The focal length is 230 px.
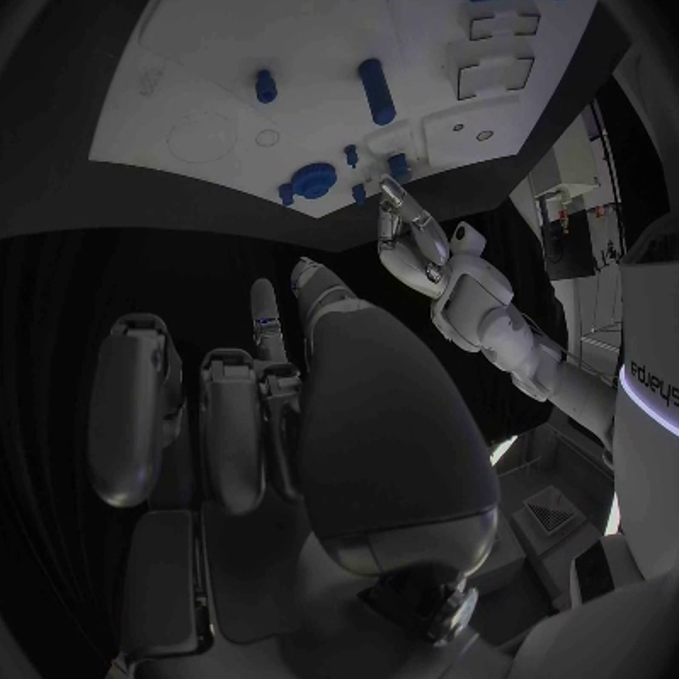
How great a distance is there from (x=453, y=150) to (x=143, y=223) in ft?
1.44

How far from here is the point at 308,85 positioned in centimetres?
12.2

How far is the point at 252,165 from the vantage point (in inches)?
8.51

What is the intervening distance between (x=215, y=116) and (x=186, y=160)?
5.9 centimetres

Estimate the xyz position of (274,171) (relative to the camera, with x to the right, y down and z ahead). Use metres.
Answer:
(-0.076, -0.165, 0.240)

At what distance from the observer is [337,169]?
27.7 cm

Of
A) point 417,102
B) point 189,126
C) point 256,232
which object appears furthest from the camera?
point 256,232

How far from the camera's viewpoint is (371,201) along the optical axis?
0.43 metres

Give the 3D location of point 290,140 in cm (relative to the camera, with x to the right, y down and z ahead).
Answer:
(-4.7, -16.4, 19.5)

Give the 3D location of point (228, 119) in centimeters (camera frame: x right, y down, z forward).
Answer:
(-8.9, -14.8, 14.1)

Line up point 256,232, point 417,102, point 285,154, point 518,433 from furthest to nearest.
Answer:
point 518,433, point 256,232, point 285,154, point 417,102

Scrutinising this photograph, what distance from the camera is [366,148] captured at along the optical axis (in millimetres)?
241

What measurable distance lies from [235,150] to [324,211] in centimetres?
25.4

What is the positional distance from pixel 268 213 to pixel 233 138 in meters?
0.20

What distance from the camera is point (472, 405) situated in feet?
3.73

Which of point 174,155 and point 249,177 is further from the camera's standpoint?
point 249,177

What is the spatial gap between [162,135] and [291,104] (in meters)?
0.11

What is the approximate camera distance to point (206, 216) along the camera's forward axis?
29.2 cm

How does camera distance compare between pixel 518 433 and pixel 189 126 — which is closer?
pixel 189 126

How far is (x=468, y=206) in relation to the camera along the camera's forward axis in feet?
1.80

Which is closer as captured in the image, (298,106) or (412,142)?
(298,106)

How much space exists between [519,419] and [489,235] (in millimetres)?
854

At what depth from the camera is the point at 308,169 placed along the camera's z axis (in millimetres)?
250
